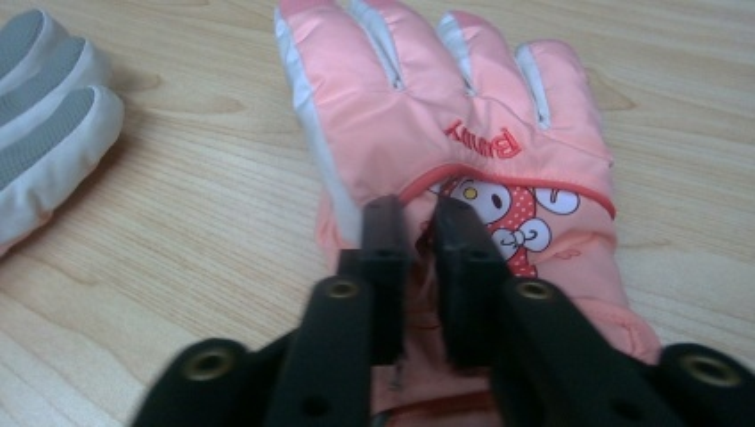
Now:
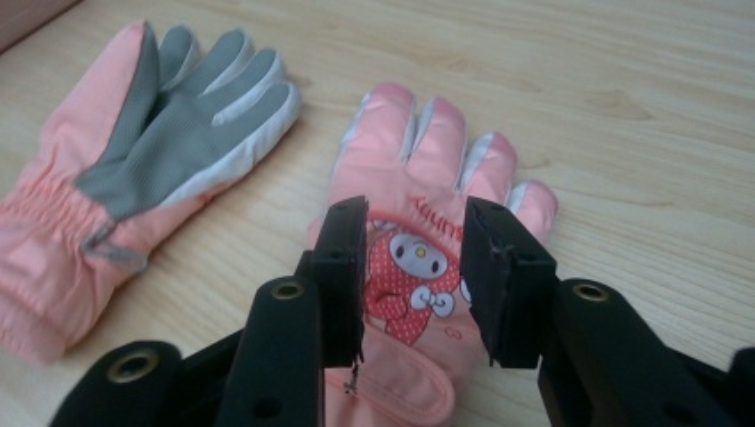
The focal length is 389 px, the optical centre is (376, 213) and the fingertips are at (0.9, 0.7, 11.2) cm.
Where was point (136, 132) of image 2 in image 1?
out of view
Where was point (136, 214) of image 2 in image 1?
out of view
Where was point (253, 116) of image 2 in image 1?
[35, 143]
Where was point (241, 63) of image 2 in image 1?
[36, 59]
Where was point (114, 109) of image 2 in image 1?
out of view
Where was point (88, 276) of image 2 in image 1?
out of view
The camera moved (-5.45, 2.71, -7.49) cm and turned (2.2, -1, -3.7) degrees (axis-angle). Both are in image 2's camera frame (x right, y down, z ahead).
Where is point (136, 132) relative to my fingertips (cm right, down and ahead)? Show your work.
Match in image 1: out of view, so can't triangulate
Estimated depth ≈ 20.2 cm
Right of the camera = (x − centre x) × depth ÷ focal length = (136 − 376) × 20.2 ÷ 389 = -12.5 cm
Down from the camera = (y − centre y) × depth ÷ focal length = (132 − 213) × 20.2 ÷ 389 = -4.2 cm
From the fingertips = (right, down, depth) − fingertips = (-12.5, -4.2, 20.2) − (0.9, 0.7, 11.2) = (-13.4, -4.9, 9.0) cm
Is that point where the fingertips would close? no
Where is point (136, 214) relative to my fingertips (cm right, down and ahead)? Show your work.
Match in image 1: out of view, so can't triangulate
Estimated depth ≈ 18.7 cm
Right of the camera ≈ -11.7 cm
Down from the camera ≈ 0.1 cm
From the fingertips = (right, down, depth) − fingertips = (-11.7, 0.1, 18.7) − (0.9, 0.7, 11.2) = (-12.6, -0.6, 7.5) cm
Is that point where the fingertips would close? no
